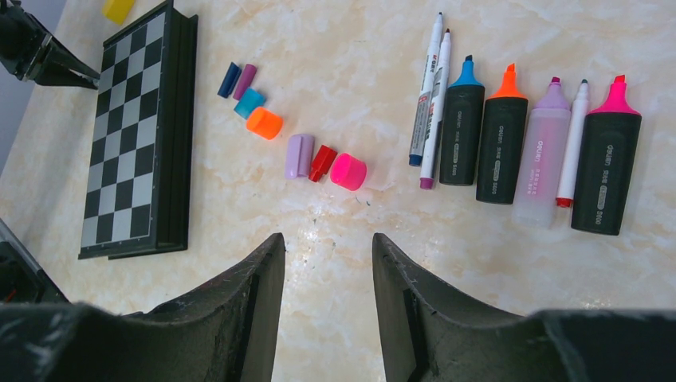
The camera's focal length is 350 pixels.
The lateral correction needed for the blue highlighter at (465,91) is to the right.
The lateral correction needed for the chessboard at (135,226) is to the left.
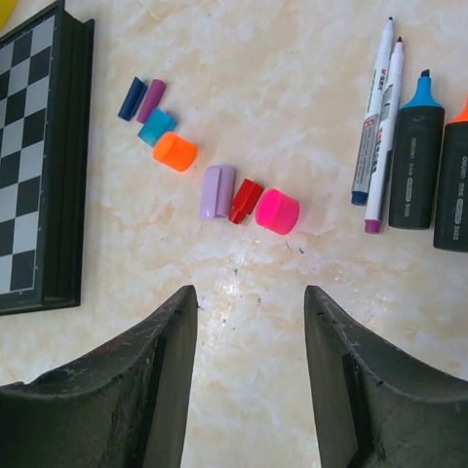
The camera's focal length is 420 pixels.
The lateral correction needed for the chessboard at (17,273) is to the left.
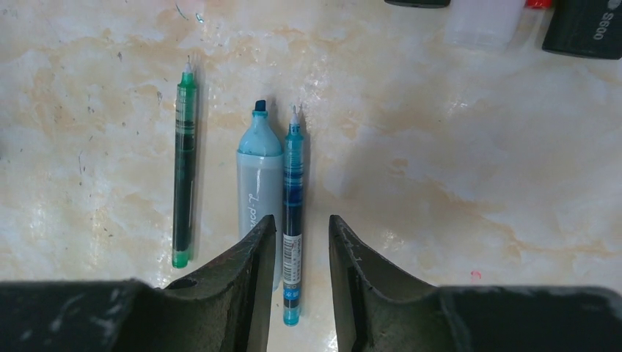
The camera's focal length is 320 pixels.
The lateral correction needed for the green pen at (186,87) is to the left.
